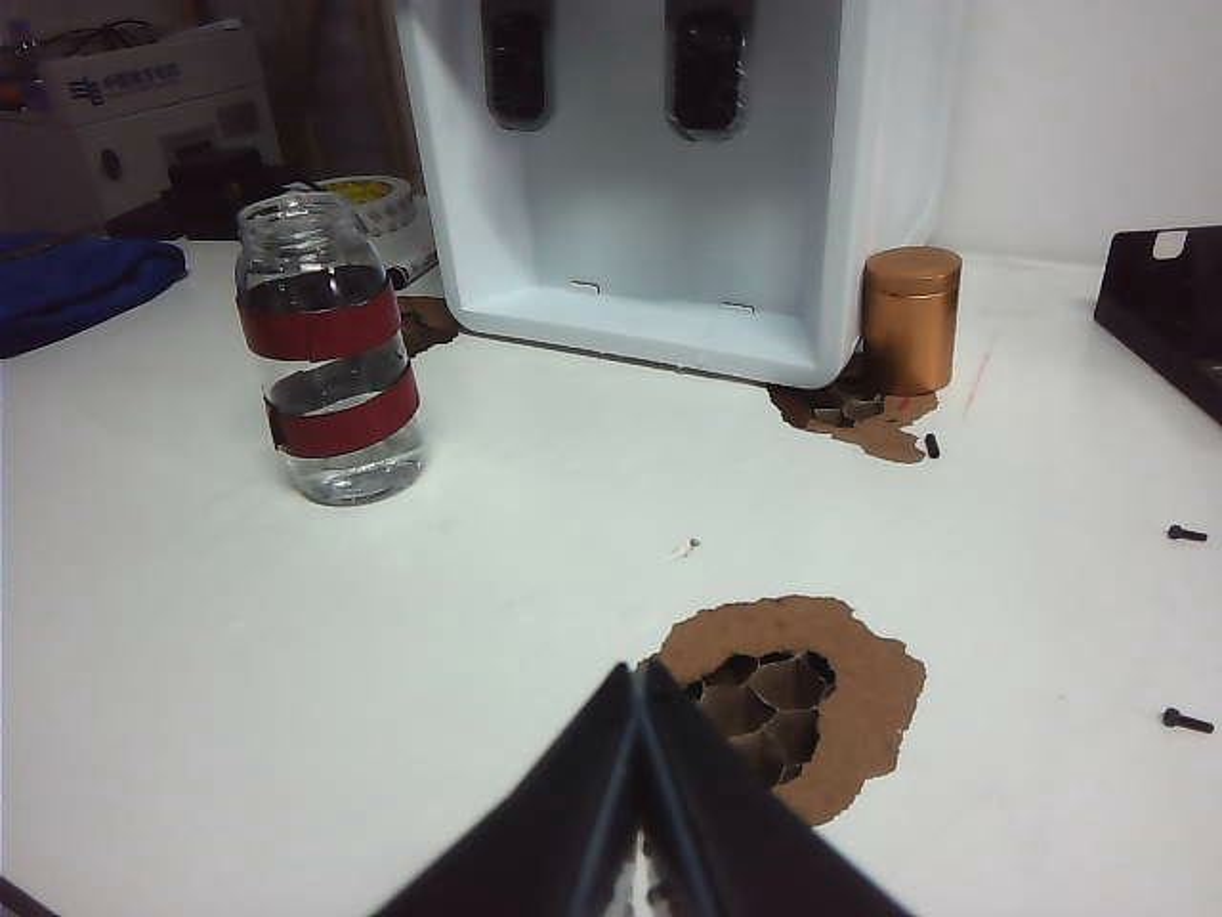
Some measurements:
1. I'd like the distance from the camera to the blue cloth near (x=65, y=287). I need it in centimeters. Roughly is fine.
62 cm
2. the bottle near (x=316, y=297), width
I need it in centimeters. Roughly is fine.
6 cm
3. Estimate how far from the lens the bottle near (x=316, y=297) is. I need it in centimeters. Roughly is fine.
35 cm
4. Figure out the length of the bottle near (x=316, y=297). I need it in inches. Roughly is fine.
5 in
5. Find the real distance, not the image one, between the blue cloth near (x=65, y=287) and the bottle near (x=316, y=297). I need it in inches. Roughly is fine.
15 in
